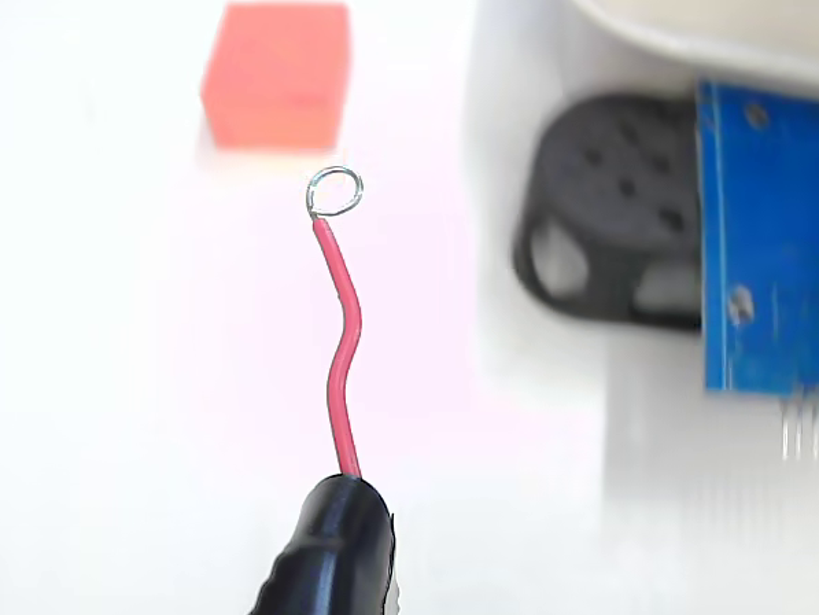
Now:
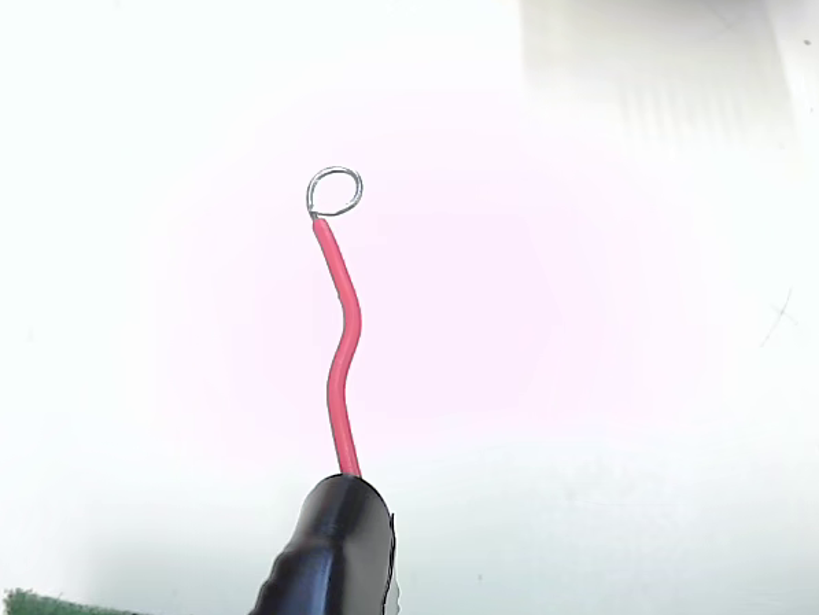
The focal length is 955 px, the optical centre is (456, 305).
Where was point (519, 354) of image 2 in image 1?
out of view
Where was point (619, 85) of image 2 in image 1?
[685, 495]
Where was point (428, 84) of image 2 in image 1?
[521, 493]
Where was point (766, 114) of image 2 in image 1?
[804, 516]
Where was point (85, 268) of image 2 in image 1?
out of view
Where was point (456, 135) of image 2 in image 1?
[543, 548]
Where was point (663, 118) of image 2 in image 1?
[717, 529]
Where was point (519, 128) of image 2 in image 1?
[596, 542]
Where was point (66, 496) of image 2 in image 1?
out of view
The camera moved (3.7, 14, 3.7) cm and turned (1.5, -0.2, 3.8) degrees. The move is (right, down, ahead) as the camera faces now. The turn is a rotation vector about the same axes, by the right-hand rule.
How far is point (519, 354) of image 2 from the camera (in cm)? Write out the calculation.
In image 1: out of view, so can't triangulate
Depth by eye: about 24.8 cm
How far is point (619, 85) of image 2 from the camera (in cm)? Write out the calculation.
In image 1: (685, 495)
Lens distortion: too large to triangulate
Depth by eye: about 28.7 cm
